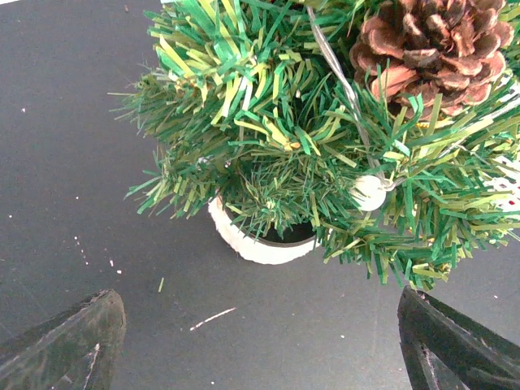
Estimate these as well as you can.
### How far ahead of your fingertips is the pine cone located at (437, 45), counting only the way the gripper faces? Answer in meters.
0.023

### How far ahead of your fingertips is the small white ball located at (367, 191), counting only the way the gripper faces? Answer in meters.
0.048

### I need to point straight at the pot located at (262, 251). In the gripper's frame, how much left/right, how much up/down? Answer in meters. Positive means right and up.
(-0.001, -0.085)

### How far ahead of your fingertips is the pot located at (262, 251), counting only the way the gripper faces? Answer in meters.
0.149

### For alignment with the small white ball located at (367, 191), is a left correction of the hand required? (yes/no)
No

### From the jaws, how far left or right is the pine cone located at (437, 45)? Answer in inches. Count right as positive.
1.8

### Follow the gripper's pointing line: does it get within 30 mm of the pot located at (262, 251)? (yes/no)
No

